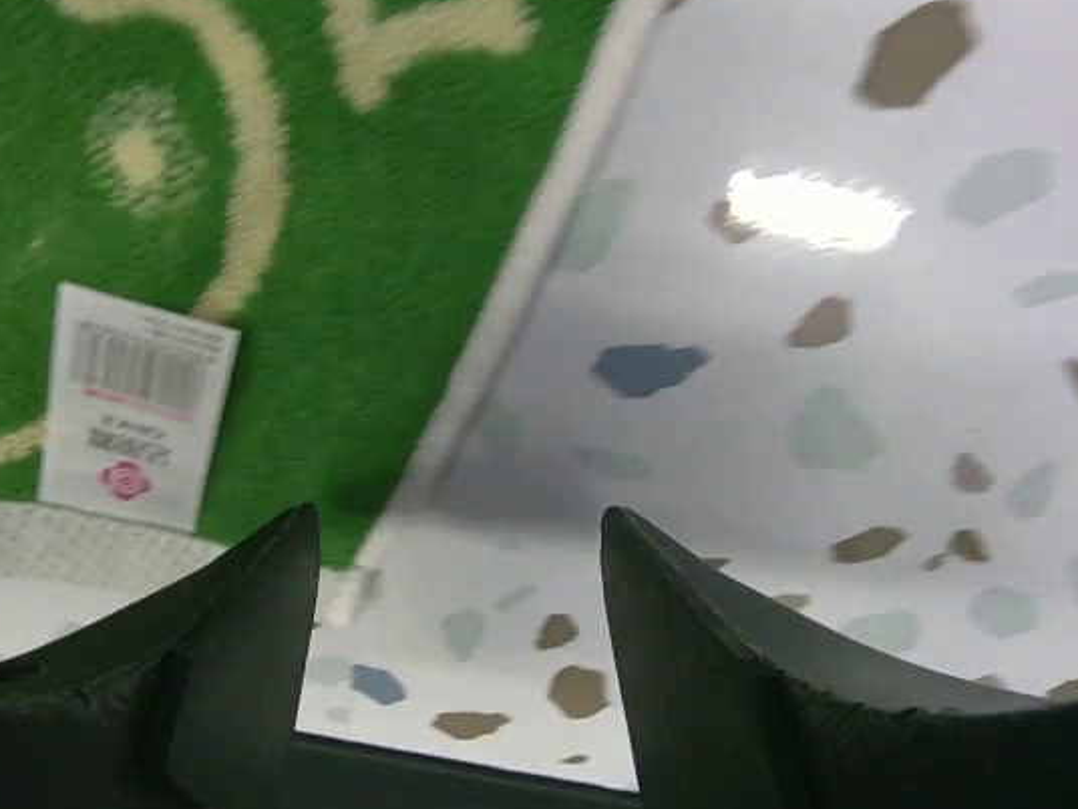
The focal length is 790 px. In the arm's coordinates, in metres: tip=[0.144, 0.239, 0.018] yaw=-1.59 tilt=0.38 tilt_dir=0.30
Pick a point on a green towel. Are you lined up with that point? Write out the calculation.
Green towel: at (286, 139)
Spot straight below the gripper: (467, 489)
Offset right in the picture ≈ -0.028 m
Offset up in the picture ≈ 0.068 m
Picture right, in the arm's axes = (cos(yaw), sin(yaw)) = (cos(-1.59), sin(-1.59)) = (-0.019, -1.000)
Picture up, in the arm's axes = (-sin(yaw), cos(yaw)) = (1.000, -0.019)
Move = offset right × picture right + offset up × picture up = -0.028 × (-0.019, -1.000) + 0.068 × (1.000, -0.019) = (0.069, 0.027) m
Target = tip + move = (0.144, 0.239) + (0.069, 0.027) = (0.213, 0.266) m
Distance to move = √(0.069² + 0.027²) = 0.074 m
Lined up (within 0.02 m)? 0.074 ≥ 0.02, so no
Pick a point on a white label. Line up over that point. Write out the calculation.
White label: at (139, 375)
Spot straight below the gripper: (467, 489)
Offset right in the picture ≈ -0.063 m
Offset up in the picture ≈ 0.024 m
Picture right, in the arm's axes = (cos(yaw), sin(yaw)) = (cos(-1.59), sin(-1.59)) = (-0.019, -1.000)
Picture up, in the arm's axes = (-sin(yaw), cos(yaw)) = (1.000, -0.019)
Move = offset right × picture right + offset up × picture up = -0.063 × (-0.019, -1.000) + 0.024 × (1.000, -0.019) = (0.025, 0.063) m
Target = tip + move = (0.144, 0.239) + (0.025, 0.063) = (0.169, 0.302) m
Distance to move = √(0.025² + 0.063²) = 0.068 m
Already lined up (within 0.02 m)? 0.068 ≥ 0.02, so no
